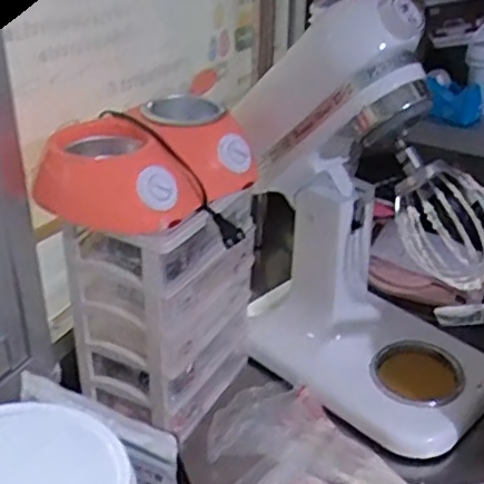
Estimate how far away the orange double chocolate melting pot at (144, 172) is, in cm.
76.0
